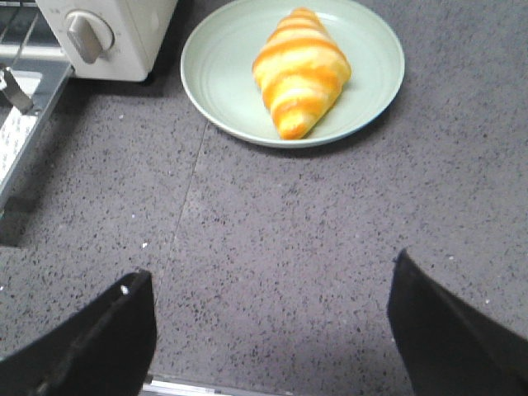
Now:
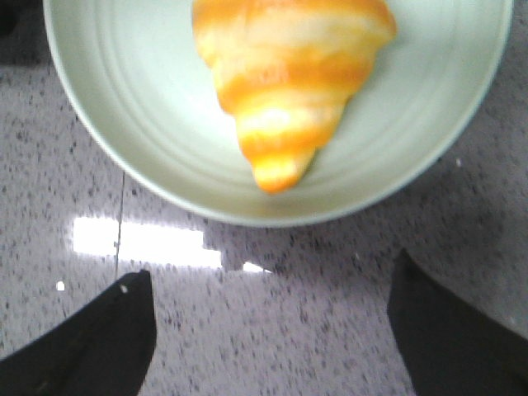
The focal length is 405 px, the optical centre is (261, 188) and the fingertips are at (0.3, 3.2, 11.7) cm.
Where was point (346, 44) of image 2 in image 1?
[327, 62]
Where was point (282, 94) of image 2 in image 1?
[297, 82]
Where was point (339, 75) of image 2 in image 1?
[325, 78]
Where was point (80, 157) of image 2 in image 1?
[176, 136]
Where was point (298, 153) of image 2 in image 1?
[304, 111]
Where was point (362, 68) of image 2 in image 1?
[336, 81]
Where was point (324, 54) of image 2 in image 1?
[317, 65]
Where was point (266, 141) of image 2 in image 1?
[288, 104]
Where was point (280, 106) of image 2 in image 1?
[295, 87]
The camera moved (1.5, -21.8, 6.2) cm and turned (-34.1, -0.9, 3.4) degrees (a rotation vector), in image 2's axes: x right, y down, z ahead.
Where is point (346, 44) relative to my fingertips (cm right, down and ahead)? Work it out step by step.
In image 1: (327, 62)
Lens distortion: small
Without the rotation = (327, 62) rotated by (34.1, 0.9, -3.4) degrees = (349, -328)
Shift in y = -328 - 44 = -372 px
Pixels from centre = -328 - 188 = -516 px
Depth = (focal length × move down - pixels from centre × move ahead) / shift = (405 × (-21.8) - (-516) × 6.2) / (-372) = (-8829 - (-3199.2)) / (-372) = -5629.8 / (-372) = 15.1 cm
Right of the camera = (x - centre x) × depth / focal length = (346 - 261) × 15.1 / 405 = 3.2 cm
Down from the camera = (y - centre y) × depth / focal length = (44 - 188) × 15.1 / 405 = -5.4 cm
From the fingertips = (right, down, depth) - fingertips = (3.2, -5.4, 15.1) - (0.3, 3.2, 11.7) = (2.9, -8.6, 3.4) cm
Between the fingers? no
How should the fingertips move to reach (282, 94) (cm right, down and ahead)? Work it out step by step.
In image 1: (297, 82)
Lens distortion: small
Without the rotation = (297, 82) rotated by (34.1, 0.9, -3.4) degrees = (303, -278)
Shift in y = -278 - 94 = -372 px
Pixels from centre = -278 - 188 = -466 px
Depth = (focal length × move down - pixels from centre × move ahead) / shift = (405 × (-21.8) - (-466) × 6.2) / (-372) = (-8829 - (-2889.2)) / (-372) = -5939.8 / (-372) = 16.0 cm
Right of the camera = (x - centre x) × depth / focal length = (282 - 261) × 16.0 / 405 = 0.8 cm
Down from the camera = (y - centre y) × depth / focal length = (94 - 188) × 16.0 / 405 = -3.7 cm
From the fingertips = (right, down, depth) - fingertips = (0.8, -3.7, 16.0) - (0.3, 3.2, 11.7) = (0.5, -6.9, 4.3) cm
Between the fingers? no
